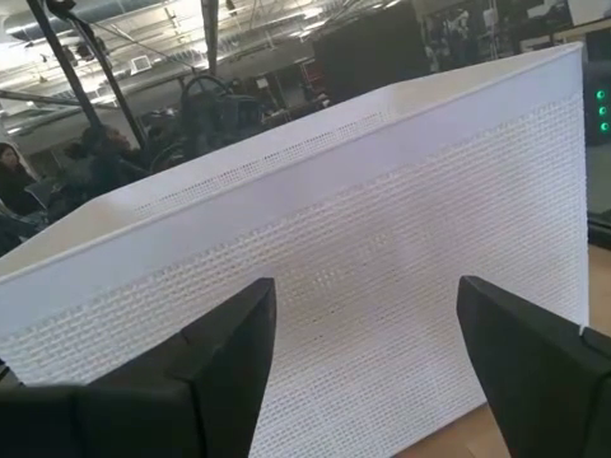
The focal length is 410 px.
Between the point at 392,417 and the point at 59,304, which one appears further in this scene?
the point at 392,417

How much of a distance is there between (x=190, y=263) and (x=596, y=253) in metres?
0.386

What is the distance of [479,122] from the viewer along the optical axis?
217 millimetres

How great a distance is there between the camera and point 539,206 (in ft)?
0.797

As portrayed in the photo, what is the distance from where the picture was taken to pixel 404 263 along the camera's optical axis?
228mm

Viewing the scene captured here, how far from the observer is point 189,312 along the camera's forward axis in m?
0.201

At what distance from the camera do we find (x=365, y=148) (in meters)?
0.203

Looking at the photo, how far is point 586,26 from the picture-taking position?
225.3cm

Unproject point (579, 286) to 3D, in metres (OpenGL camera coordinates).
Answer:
(0.188, -0.040, -0.273)

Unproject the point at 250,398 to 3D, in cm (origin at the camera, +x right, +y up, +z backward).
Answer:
(-1.0, -3.2, -8.1)

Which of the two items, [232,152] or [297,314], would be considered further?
[232,152]

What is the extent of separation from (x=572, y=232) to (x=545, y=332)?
22.7 cm

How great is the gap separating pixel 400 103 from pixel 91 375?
0.410 m

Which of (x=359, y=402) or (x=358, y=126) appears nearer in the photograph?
(x=359, y=402)

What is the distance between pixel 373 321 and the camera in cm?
23.2

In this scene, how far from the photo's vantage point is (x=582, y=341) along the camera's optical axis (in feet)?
0.217

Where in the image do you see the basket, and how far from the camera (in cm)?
(348, 280), 22.0 cm

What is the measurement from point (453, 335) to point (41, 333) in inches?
8.48
